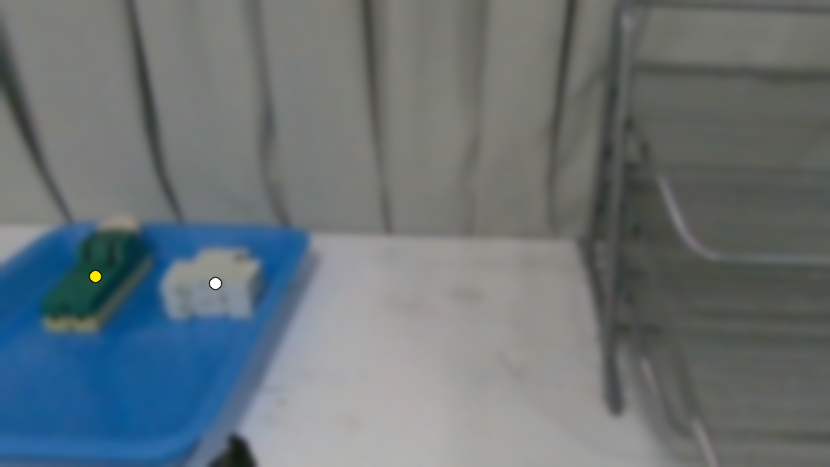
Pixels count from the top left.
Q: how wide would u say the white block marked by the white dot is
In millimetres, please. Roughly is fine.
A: 86 mm
